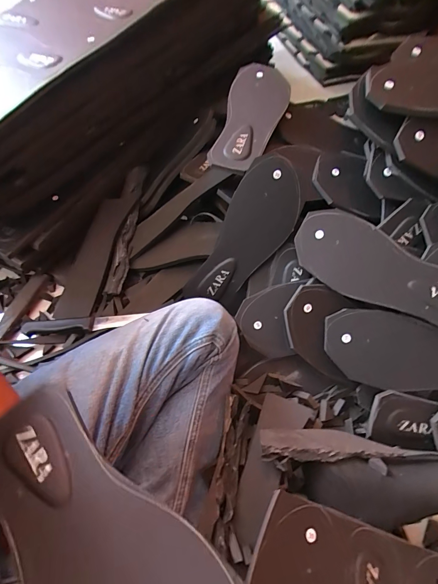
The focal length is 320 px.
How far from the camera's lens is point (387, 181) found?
446 millimetres

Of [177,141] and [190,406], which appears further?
[177,141]

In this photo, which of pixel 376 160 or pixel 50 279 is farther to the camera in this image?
pixel 50 279

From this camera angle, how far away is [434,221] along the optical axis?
413 millimetres

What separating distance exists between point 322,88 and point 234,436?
2.864 feet

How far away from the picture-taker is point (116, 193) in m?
0.594

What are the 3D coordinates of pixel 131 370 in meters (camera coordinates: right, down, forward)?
(-0.104, 0.094, 0.375)

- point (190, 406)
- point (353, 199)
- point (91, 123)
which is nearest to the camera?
point (190, 406)

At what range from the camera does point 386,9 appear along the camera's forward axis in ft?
2.238

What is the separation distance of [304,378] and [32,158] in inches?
21.36

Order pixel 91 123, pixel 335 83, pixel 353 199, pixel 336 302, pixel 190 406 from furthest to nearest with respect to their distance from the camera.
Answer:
pixel 335 83 → pixel 91 123 → pixel 353 199 → pixel 336 302 → pixel 190 406

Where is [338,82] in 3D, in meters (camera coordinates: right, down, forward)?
(0.313, -0.548, 0.822)

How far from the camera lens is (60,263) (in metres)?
0.594

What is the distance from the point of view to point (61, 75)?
0.424 m

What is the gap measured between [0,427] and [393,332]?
1.429 feet

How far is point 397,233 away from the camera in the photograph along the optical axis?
0.434m

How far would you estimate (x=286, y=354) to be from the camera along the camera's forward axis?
453 millimetres

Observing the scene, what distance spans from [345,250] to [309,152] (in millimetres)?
175

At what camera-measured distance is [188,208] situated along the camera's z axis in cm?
55.6

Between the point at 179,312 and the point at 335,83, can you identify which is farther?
the point at 335,83

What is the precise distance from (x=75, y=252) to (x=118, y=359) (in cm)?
30.1

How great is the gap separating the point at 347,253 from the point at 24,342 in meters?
0.529

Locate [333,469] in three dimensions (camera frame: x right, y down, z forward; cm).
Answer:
(13.9, 21.7, 38.5)
